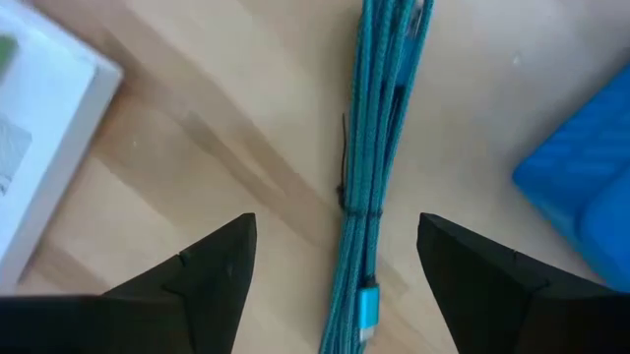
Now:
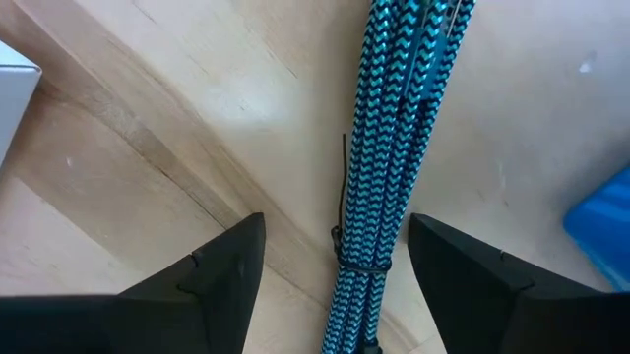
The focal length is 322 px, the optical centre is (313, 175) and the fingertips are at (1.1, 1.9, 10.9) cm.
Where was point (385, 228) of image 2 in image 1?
[376, 183]
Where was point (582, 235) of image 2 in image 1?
[526, 186]
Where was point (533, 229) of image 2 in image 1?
[489, 185]
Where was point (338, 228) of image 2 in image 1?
[341, 186]
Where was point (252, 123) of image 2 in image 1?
[275, 109]
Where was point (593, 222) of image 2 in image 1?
[535, 176]
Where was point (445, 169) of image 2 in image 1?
[418, 138]
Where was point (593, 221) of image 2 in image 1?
[535, 175]
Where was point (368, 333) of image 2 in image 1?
[368, 269]
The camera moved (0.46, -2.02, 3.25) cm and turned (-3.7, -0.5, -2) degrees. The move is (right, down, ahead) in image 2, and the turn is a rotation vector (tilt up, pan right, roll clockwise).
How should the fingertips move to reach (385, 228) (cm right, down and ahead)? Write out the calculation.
Match in image 1: (376, 183)
Lens distortion: small
Without the rotation = (376, 183) rotated by (3.7, 0.5, 2) degrees = (379, 164)
Disparity in y = 164 − 228 = -64 px
Pixels from centre = 164 − 175 = -11 px
Depth = (focal length × move down − pixels from centre × move ahead) / disparity = (322 × (-2.02) − (-11) × 3.25) / (-64) = (-650.44 − (-35.75)) / (-64) = -614.69 / (-64) = 9.6 cm
Right of the camera = (x − centre x) × depth / focal length = (385 − 313) × 9.6 / 322 = 2.1 cm
Down from the camera = (y − centre y) × depth / focal length = (228 − 175) × 9.6 / 322 = 1.6 cm
From the fingertips = (right, down, depth) − fingertips = (2.1, 1.6, 9.6) − (1.1, 1.9, 10.9) = (1.0, -0.3, -1.3) cm
Between the fingers? yes
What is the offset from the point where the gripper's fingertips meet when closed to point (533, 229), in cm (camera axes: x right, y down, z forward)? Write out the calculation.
Match in image 1: (489, 185)
Lens distortion: small
Without the rotation = (489, 185) rotated by (3.7, 0.5, 2) degrees = (492, 170)
Disparity in y = 170 − 229 = -59 px
Pixels from centre = 170 − 175 = -5 px
Depth = (focal length × move down − pixels from centre × move ahead) / disparity = (322 × (-2.02) − (-5) × 3.25) / (-59) = (-650.44 − (-16.25)) / (-59) = -634.19 / (-59) = 10.7 cm
Right of the camera = (x − centre x) × depth / focal length = (533 − 313) × 10.7 / 322 = 7.3 cm
Down from the camera = (y − centre y) × depth / focal length = (229 − 175) × 10.7 / 322 = 1.8 cm
From the fingertips = (right, down, depth) − fingertips = (7.3, 1.8, 10.7) − (1.1, 1.9, 10.9) = (6.2, -0.1, -0.2) cm
Between the fingers? no
